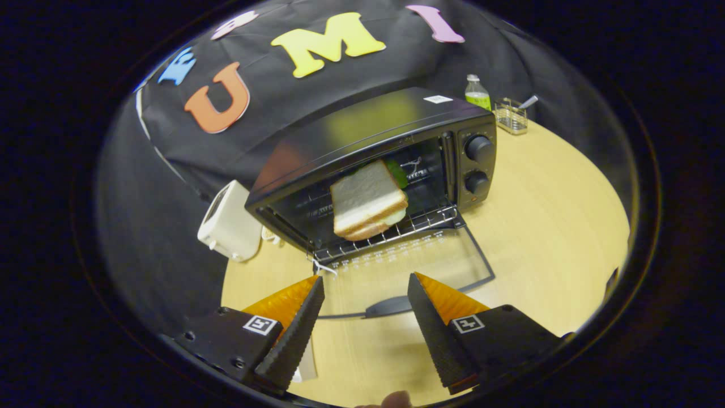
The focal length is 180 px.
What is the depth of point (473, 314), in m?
0.064
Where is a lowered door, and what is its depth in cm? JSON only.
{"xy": [419, 263], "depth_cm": 27.0}
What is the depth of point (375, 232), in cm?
24.4
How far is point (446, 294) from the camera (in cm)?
10.1
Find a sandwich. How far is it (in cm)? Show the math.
Position in the image: (368, 201)
Edge pixels: (333, 219), (399, 186)
Span in pixels = sqrt((399 - 333)**2 + (219 - 186)**2) = 74 px
Physical span ~ 10.3 cm
Distance from the camera = focal length * physical span / span in pixels = 180 * 10.3 / 74 = 25.1 cm
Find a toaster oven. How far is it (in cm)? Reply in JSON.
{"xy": [374, 164], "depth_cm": 29.3}
